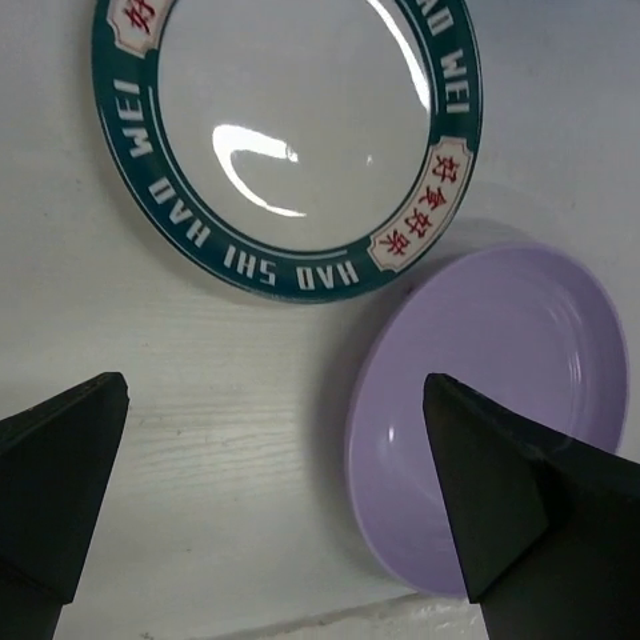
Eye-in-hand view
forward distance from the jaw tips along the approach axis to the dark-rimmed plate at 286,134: 0.13 m.
